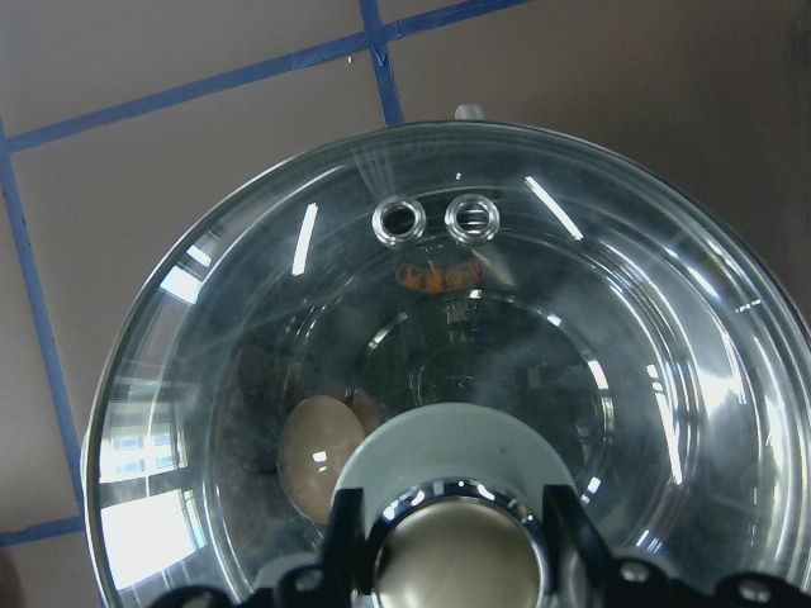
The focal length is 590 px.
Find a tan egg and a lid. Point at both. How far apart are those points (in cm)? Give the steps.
Tan egg: pixel (322, 433), depth ≈ 27.5 cm
Lid: pixel (333, 304), depth ≈ 26.5 cm
Difference across the image ≈ 6.1 cm
Depth difference = 27.5 - 26.5 = 1.0 cm
Total distance = √(difference across the image² + depth difference²) = √(6.1² + 1.0²) = 6.2 cm
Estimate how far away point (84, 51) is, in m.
0.35
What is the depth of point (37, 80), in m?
0.36
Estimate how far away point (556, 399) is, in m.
0.28
